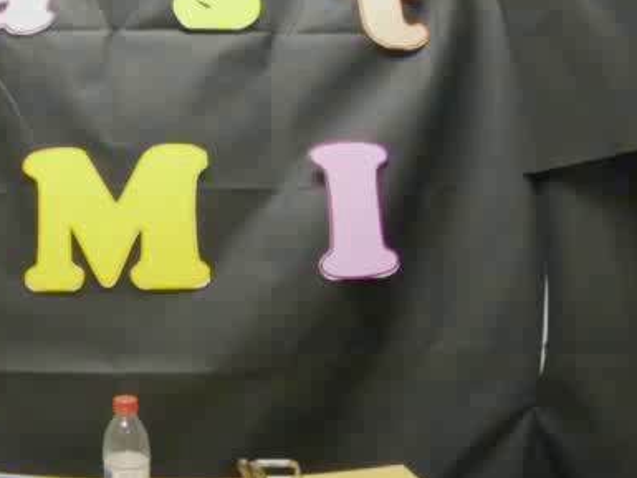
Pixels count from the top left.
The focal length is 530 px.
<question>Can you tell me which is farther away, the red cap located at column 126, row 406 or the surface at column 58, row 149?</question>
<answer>surface at column 58, row 149</answer>
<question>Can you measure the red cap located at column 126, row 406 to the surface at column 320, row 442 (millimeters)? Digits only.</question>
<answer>533</answer>
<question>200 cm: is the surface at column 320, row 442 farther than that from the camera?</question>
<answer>no</answer>
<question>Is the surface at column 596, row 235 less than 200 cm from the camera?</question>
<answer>yes</answer>
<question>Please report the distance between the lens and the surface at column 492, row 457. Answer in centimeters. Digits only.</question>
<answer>105.4</answer>
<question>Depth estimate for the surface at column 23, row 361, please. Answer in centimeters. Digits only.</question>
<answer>85.1</answer>
